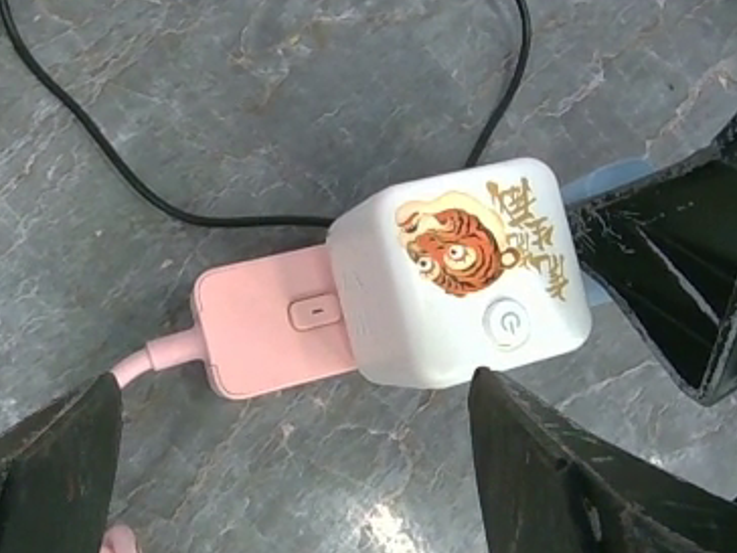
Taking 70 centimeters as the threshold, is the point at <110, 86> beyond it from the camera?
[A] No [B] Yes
[A] No

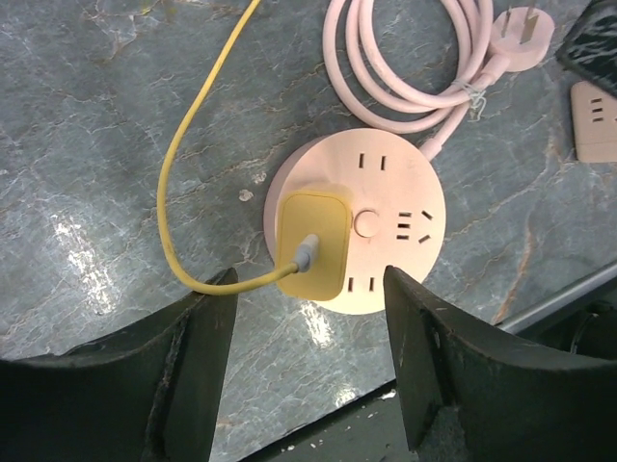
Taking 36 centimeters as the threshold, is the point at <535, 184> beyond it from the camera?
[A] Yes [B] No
[B] No

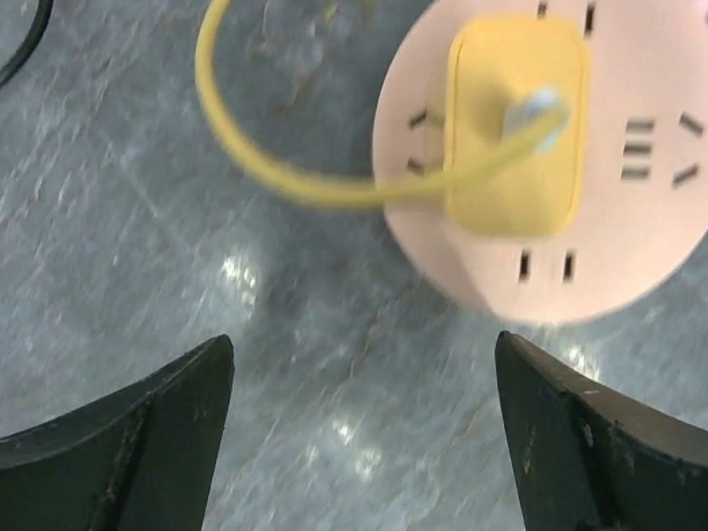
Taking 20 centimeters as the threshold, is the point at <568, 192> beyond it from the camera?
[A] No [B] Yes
[A] No

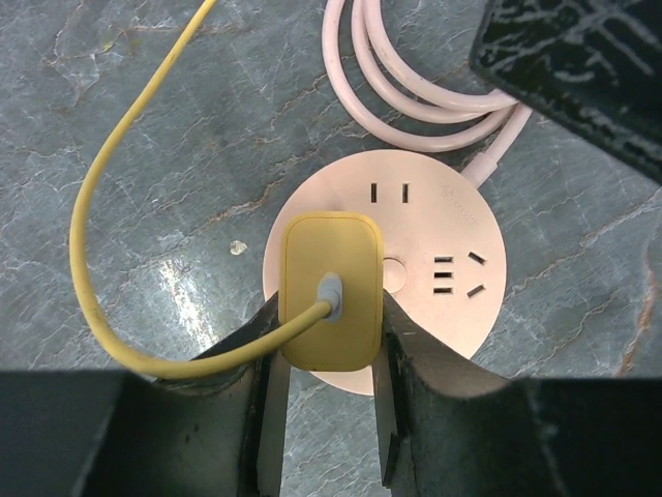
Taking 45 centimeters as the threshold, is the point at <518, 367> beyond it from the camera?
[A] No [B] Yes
[A] No

